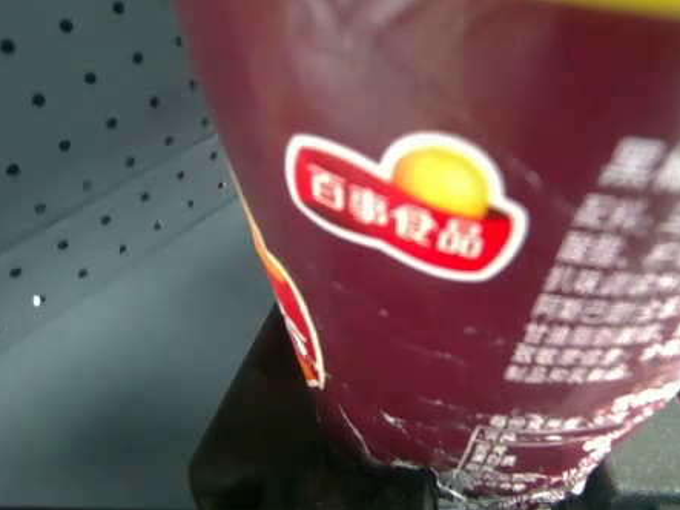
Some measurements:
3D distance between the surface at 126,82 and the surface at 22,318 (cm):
13
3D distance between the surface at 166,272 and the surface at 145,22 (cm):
14
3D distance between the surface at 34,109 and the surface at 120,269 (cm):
10
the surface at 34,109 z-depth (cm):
23
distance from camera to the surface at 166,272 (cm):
31
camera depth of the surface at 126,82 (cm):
25
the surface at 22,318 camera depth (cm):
27
